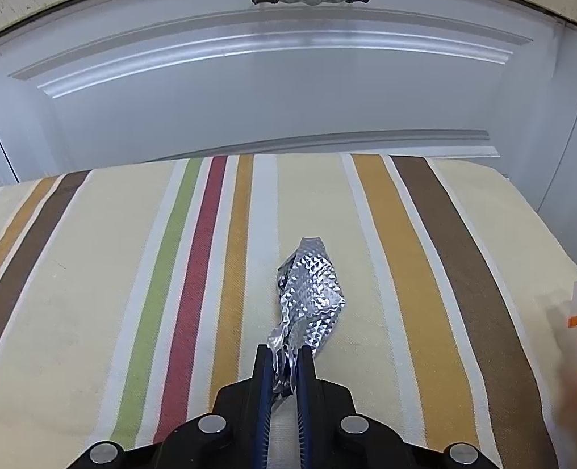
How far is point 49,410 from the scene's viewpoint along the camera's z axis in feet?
0.399

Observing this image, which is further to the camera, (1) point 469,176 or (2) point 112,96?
(2) point 112,96

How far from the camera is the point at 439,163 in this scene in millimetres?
266

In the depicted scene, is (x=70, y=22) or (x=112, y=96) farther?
(x=112, y=96)

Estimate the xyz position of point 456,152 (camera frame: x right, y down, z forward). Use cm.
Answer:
(26.0, -13.3, 49.5)

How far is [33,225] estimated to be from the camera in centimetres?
22.5

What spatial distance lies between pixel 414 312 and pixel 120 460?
143 millimetres

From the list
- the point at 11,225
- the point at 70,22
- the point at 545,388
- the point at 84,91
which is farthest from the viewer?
the point at 84,91

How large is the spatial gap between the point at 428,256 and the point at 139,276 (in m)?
0.164

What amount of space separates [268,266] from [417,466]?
13.4 cm

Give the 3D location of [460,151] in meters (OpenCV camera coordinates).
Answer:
(0.268, -0.135, 0.495)

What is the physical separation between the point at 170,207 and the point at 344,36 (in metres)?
0.278

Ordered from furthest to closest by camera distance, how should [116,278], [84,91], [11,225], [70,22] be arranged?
[84,91] > [70,22] > [11,225] > [116,278]

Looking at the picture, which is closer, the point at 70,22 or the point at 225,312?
the point at 225,312

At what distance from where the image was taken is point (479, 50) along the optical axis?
0.376m

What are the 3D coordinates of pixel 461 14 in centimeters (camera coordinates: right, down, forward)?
(21.3, -28.1, 33.5)

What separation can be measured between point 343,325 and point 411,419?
0.054m

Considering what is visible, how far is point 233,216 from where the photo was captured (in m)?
0.219

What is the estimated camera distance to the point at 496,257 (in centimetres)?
18.7

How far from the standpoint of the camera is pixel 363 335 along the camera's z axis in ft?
0.500

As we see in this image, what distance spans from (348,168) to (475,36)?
315 mm

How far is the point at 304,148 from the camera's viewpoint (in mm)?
440

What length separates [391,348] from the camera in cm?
14.7
